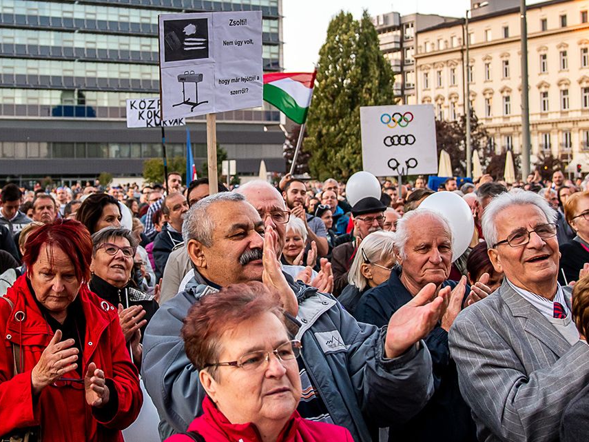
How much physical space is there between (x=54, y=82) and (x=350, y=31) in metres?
31.1

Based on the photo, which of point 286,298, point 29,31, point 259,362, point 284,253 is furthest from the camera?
point 29,31

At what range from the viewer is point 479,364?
3.66 meters

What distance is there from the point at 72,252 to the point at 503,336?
2.15m

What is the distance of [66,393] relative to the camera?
4021 millimetres

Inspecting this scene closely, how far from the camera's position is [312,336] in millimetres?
3648

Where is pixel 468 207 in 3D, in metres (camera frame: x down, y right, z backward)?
(-0.10, 1.37, -6.64)

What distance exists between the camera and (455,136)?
6987cm

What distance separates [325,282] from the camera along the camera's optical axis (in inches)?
183

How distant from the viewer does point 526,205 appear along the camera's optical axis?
4.22 meters

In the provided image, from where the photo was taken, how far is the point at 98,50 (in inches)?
3148

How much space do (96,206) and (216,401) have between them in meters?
4.21

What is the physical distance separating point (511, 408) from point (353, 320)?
0.85 meters

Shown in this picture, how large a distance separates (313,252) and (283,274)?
2.55m

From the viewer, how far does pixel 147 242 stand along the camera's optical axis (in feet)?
36.1

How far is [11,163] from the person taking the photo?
77672 millimetres

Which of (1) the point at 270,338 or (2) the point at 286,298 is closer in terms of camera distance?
(1) the point at 270,338

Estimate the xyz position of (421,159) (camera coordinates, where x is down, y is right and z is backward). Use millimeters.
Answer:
(-834, 1724, -11537)

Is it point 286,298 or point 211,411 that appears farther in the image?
point 286,298

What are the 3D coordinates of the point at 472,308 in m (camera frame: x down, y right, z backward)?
(0.40, 0.81, -3.87)

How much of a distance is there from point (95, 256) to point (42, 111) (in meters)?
76.9

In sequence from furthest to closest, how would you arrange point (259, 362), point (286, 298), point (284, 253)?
point (284, 253), point (286, 298), point (259, 362)
